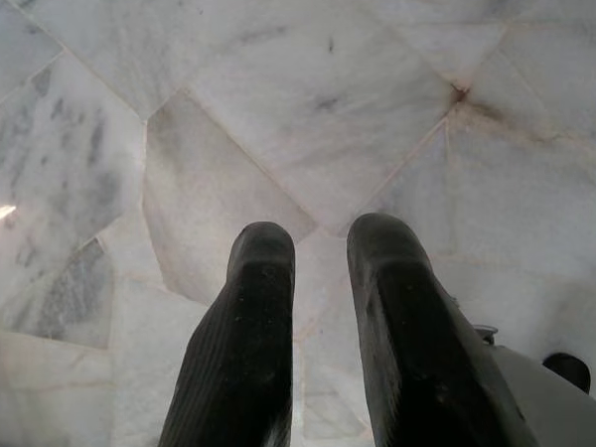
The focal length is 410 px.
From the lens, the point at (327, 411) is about 0.658 m away.
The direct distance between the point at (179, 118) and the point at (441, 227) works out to 0.485 m.
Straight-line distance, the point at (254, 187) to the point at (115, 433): 0.505 m.
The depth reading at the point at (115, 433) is 0.712 m.
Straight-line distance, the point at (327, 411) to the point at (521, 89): 0.612 m.
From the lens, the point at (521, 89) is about 0.651 m away.
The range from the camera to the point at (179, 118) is 0.709 m.
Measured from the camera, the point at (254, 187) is 0.685 m away.
